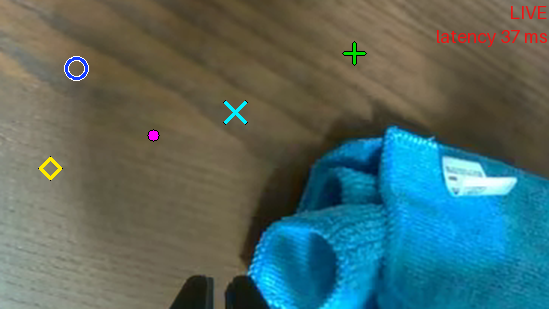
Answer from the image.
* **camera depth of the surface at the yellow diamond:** 17.1cm
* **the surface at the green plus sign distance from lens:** 23.2cm
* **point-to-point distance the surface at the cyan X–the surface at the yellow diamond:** 7.6cm
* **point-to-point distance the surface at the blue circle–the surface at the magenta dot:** 3.8cm
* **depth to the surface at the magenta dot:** 18.8cm
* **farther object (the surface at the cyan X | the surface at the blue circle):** the surface at the cyan X
